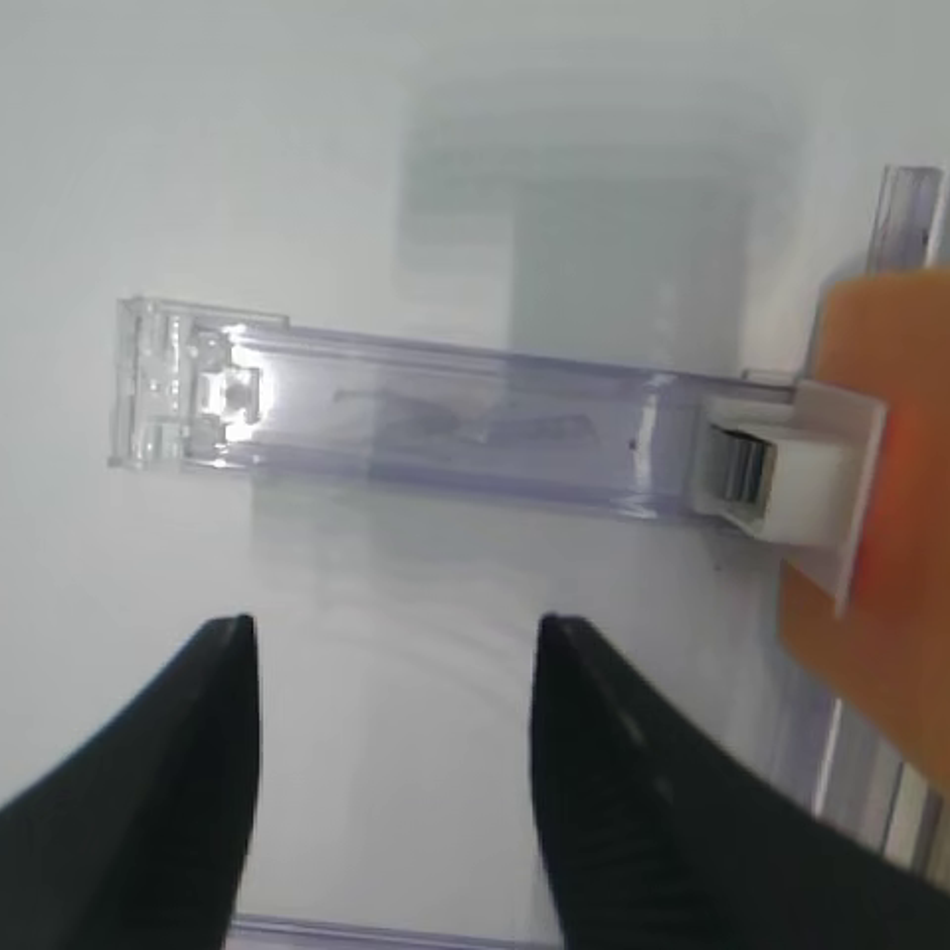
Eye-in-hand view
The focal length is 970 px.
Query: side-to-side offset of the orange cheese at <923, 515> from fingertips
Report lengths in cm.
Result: right: 8.6 cm
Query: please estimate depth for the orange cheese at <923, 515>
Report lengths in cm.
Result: 16.0 cm
